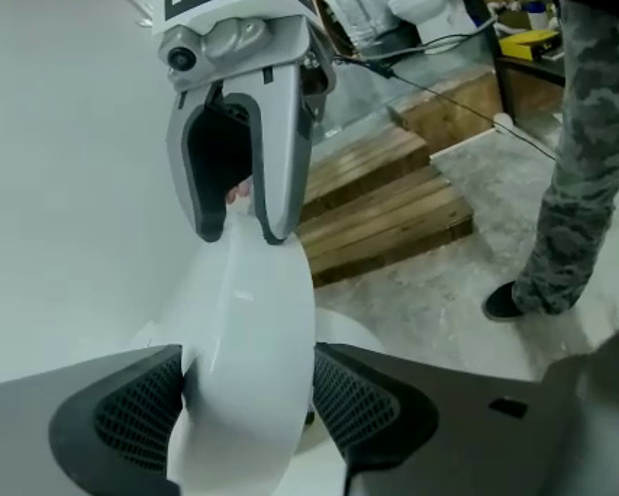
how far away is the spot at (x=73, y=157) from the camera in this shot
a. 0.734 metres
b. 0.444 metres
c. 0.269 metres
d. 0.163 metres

b.

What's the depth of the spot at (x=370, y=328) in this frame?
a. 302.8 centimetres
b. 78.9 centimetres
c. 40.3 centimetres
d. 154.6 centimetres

b.

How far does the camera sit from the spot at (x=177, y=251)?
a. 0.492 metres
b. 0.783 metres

b.

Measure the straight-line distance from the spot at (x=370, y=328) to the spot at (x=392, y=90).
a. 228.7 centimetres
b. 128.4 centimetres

b.

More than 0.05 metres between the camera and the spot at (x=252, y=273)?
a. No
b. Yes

b.

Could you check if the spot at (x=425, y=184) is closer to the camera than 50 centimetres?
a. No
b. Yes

a.

